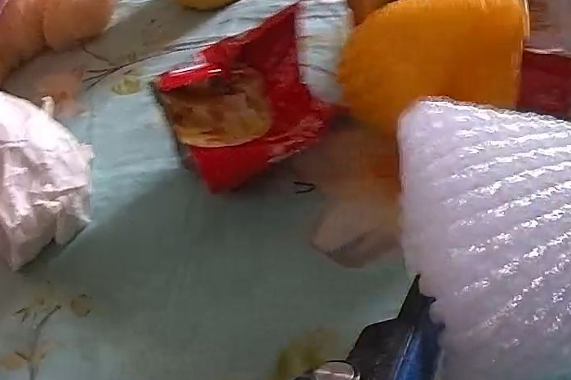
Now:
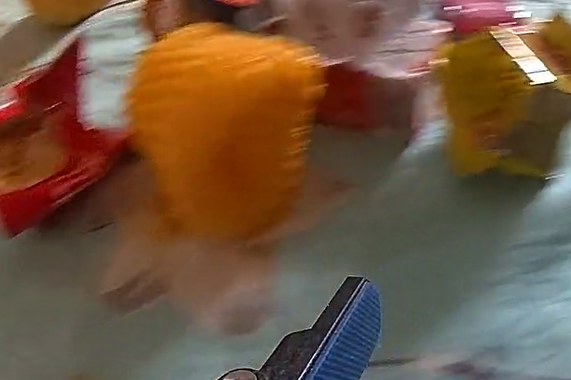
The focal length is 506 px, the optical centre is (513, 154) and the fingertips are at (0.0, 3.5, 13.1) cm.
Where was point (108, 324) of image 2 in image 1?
[342, 276]
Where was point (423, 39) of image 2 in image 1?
out of view
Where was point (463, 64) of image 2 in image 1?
out of view
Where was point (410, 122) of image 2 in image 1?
out of view
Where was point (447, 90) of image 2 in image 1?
out of view
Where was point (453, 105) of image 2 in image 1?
out of view
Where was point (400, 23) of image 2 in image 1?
out of view
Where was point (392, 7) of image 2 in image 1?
out of view
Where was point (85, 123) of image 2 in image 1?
[307, 87]
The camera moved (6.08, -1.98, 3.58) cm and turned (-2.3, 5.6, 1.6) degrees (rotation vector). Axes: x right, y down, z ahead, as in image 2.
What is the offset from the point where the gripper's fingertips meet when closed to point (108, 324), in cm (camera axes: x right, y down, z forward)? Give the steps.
In image 1: (342, 276)
Lens distortion: too large to triangulate
Depth ≈ 12.1 cm
Right of the camera ≈ -13.6 cm
Down from the camera ≈ 5.7 cm
Offset = (right, down, depth) − fingertips = (-13.6, 5.7, 12.1) − (0.0, 3.5, 13.1) = (-13.6, 2.2, -1.0) cm
Between the fingers? no
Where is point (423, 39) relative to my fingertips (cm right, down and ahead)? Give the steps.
In image 1: out of view, so can't triangulate
Depth ≈ 19.7 cm
Right of the camera ≈ -3.6 cm
Down from the camera ≈ -4.6 cm
Offset = (right, down, depth) − fingertips = (-3.6, -4.6, 19.7) − (0.0, 3.5, 13.1) = (-3.6, -8.1, 6.6) cm
Between the fingers? no
